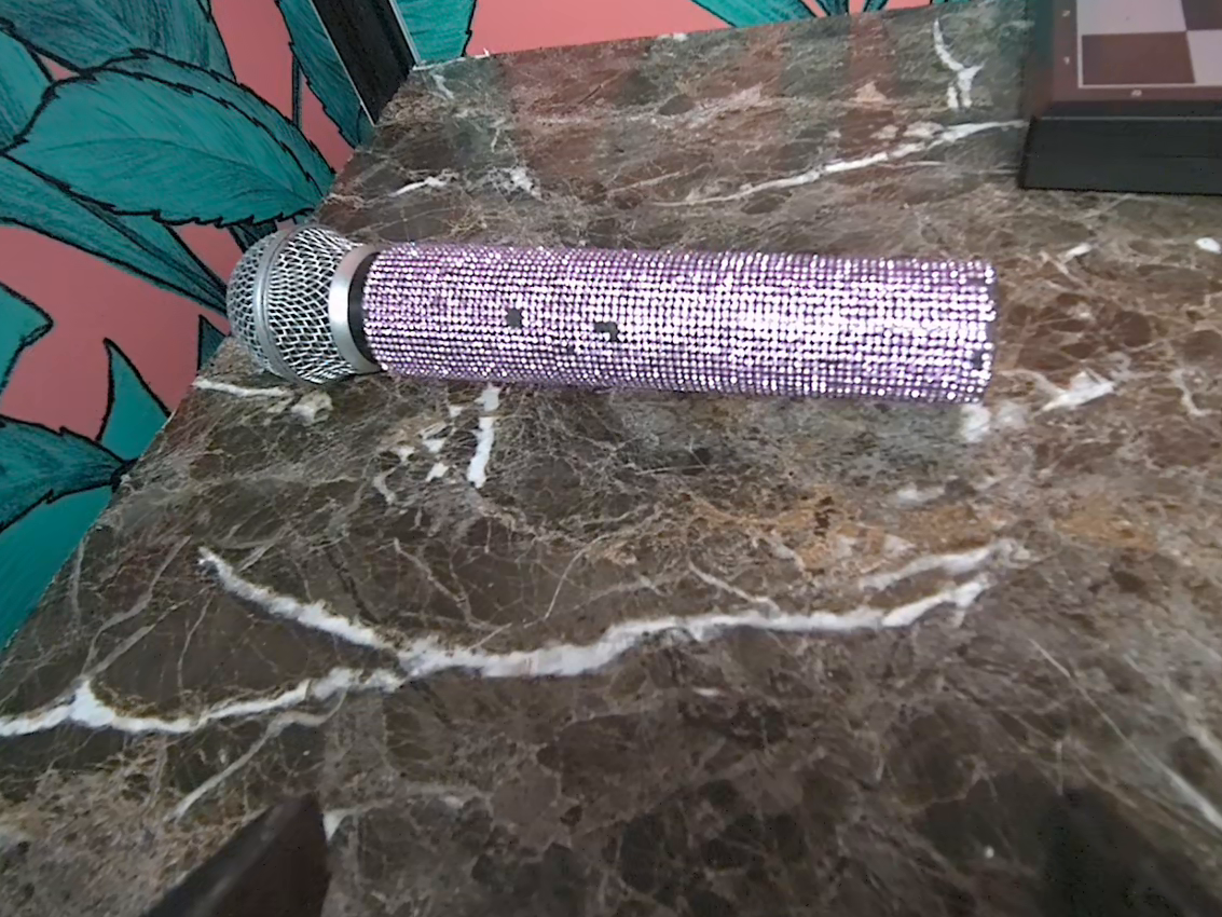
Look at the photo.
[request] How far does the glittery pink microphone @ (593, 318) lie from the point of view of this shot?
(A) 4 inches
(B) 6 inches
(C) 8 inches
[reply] (C)
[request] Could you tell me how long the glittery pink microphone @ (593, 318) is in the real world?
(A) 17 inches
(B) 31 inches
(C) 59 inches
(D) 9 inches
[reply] (D)
